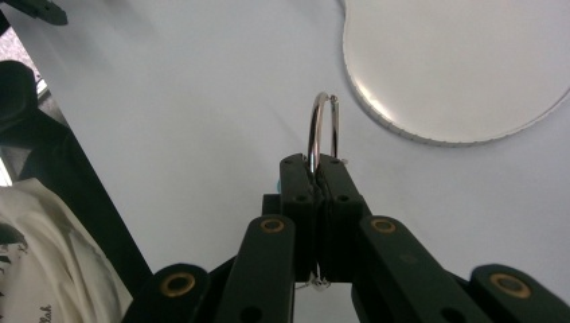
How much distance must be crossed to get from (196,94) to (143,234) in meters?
0.144

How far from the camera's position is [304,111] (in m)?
0.254

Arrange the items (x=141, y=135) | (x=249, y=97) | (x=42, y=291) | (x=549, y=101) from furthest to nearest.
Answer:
1. (x=42, y=291)
2. (x=141, y=135)
3. (x=249, y=97)
4. (x=549, y=101)

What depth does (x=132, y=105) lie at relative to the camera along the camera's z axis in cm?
30.0

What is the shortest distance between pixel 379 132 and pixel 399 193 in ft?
0.166

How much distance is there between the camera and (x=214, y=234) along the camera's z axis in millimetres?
261

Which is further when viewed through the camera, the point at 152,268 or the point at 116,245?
the point at 116,245

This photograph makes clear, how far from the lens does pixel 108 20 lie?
0.321 meters

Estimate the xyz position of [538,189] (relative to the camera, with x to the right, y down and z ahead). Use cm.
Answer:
(18.0, 2.0, 20.6)

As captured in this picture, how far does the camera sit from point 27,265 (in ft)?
1.105

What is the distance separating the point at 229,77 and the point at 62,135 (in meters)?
0.378

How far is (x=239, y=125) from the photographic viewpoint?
267 millimetres

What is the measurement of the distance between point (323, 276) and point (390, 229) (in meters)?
0.025

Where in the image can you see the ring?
(321,127)

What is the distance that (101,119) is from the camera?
307 mm

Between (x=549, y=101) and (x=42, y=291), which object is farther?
(x=42, y=291)

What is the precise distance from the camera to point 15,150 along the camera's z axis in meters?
0.493

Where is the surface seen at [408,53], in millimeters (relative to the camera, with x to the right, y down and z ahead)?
(96, -84, 227)
